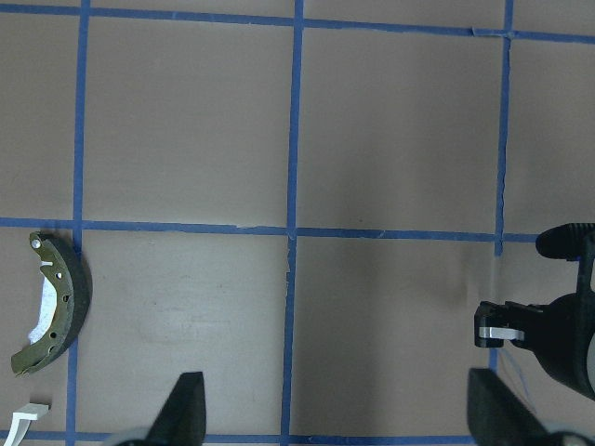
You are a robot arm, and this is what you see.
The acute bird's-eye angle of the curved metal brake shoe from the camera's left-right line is 81°.
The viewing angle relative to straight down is 2°.
